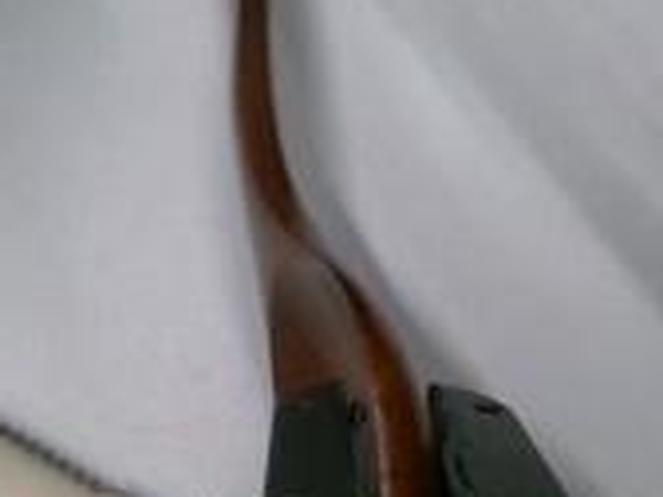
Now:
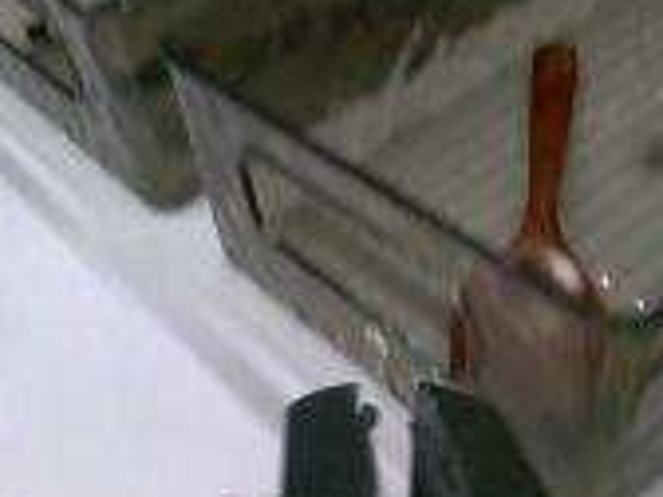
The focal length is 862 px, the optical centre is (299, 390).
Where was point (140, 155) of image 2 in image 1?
out of view
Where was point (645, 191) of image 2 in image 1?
out of view
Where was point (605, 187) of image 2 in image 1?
out of view
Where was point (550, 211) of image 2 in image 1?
out of view
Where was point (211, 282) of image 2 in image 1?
out of view
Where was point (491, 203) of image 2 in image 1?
out of view
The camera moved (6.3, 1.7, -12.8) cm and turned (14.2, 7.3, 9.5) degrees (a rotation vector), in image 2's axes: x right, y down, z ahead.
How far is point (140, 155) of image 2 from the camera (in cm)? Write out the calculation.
Match in image 1: out of view, so can't triangulate
Depth by eye ≈ 28.6 cm
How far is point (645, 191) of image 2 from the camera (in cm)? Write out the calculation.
Match in image 1: out of view, so can't triangulate
Depth by eye ≈ 27.3 cm
